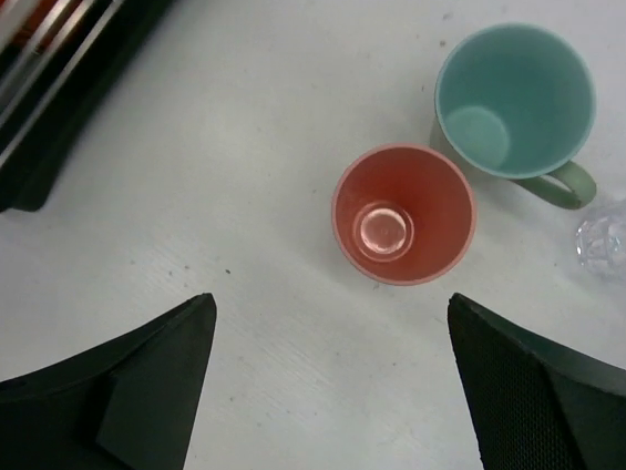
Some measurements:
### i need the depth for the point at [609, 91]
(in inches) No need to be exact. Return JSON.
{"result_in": 15}

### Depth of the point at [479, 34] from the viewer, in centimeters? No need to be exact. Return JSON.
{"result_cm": 29}

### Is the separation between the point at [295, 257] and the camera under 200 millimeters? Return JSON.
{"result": false}

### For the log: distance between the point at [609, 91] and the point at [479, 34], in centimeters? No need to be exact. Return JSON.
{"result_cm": 19}

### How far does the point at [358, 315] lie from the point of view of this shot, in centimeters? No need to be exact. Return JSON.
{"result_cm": 38}

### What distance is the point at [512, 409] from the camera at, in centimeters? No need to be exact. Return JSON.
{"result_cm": 9}

